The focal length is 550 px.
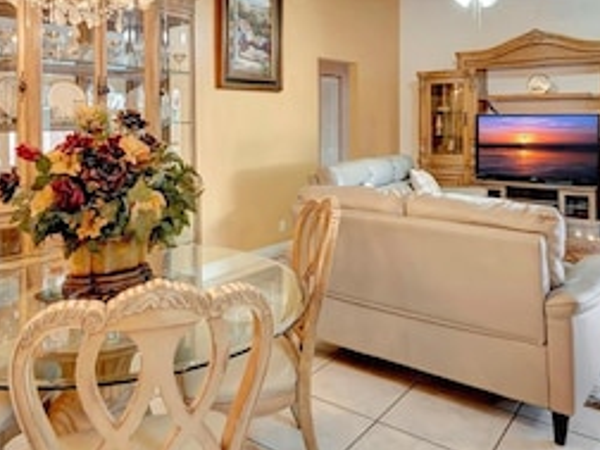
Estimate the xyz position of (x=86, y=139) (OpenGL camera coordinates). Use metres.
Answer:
(-0.71, 0.29, -1.73)

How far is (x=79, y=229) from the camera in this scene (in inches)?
68.3

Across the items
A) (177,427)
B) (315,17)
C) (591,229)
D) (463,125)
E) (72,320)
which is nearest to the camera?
(72,320)

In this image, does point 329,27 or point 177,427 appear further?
point 329,27

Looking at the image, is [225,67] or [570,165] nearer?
[225,67]

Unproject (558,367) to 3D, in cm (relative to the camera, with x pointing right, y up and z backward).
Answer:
(102, -53, -246)

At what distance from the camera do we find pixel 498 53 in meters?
5.94

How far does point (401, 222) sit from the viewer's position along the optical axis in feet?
8.99

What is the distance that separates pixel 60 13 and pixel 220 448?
1.62m

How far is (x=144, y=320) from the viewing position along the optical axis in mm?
1094

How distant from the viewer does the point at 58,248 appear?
2751mm

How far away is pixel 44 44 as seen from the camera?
2.87 m

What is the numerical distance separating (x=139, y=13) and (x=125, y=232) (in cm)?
216

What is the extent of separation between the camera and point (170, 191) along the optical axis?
1.89 meters

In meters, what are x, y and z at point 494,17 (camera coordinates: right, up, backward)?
(2.25, 2.49, -6.30)

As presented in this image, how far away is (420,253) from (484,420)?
0.77 meters

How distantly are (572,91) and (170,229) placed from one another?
17.8ft

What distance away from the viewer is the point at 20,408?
3.66ft

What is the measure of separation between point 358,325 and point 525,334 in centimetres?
83

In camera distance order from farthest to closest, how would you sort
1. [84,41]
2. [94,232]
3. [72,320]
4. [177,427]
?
[84,41] → [94,232] → [177,427] → [72,320]

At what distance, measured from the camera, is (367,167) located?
5.17 metres

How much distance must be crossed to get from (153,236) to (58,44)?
5.80ft

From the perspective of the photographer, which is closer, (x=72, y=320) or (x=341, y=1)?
(x=72, y=320)
